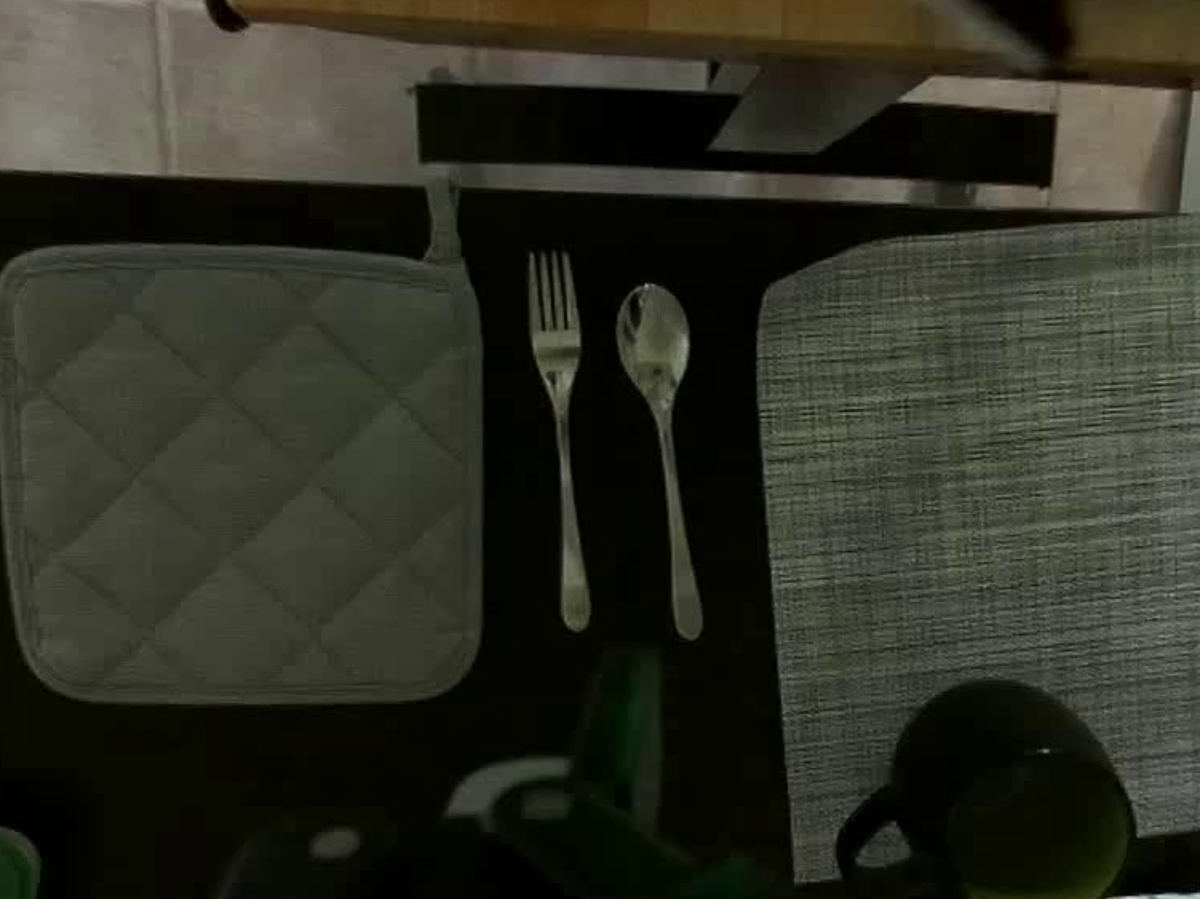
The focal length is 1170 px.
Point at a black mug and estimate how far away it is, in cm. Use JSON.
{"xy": [1009, 805], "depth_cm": 51.2}
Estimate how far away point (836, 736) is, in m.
0.61
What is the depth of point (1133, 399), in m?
0.59
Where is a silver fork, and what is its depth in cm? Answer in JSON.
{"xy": [555, 305], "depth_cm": 54.0}
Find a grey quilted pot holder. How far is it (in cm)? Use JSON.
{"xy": [235, 385], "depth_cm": 52.9}
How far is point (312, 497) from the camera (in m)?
0.54
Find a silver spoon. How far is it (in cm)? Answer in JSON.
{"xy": [647, 318], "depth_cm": 53.0}
